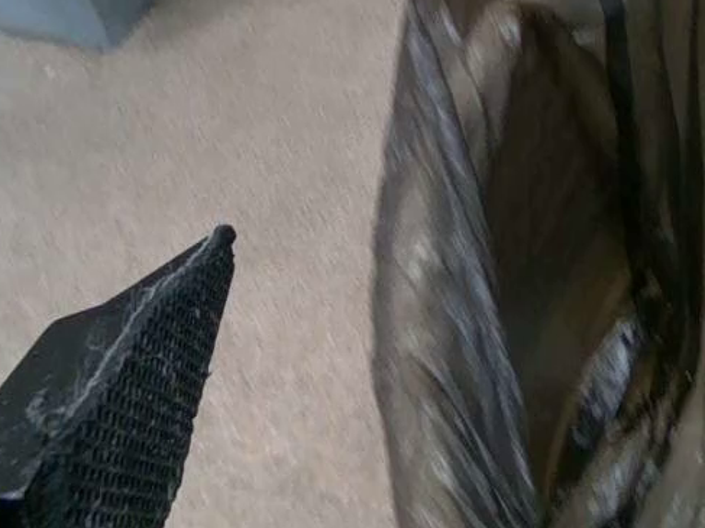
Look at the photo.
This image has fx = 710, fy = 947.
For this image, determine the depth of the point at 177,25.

645 mm

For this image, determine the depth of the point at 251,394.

450 mm

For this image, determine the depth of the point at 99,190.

563 mm

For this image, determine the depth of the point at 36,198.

573 mm

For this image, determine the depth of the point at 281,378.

451 mm

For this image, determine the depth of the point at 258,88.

586 mm

